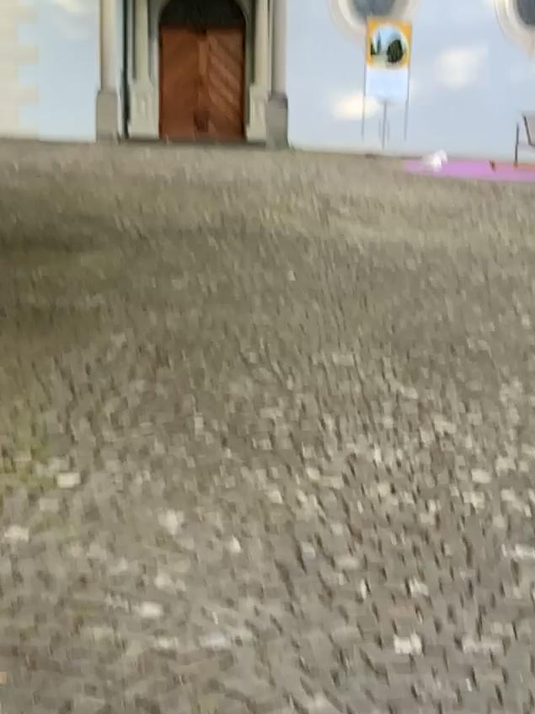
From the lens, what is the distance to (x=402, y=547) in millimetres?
4025

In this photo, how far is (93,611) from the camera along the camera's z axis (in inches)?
138

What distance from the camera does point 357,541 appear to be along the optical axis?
4085 mm

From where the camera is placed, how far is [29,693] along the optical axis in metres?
3.01

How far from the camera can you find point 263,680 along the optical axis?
3075 millimetres
